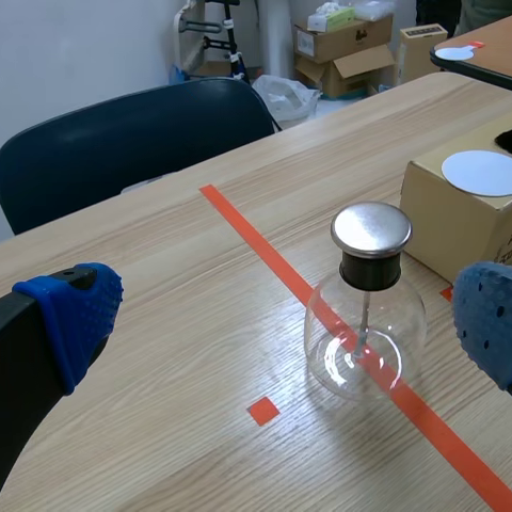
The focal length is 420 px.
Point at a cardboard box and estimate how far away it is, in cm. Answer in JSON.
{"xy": [347, 75], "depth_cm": 205.1}
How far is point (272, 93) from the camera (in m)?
2.005
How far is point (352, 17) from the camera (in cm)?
212.8
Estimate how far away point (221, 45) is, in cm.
225.6
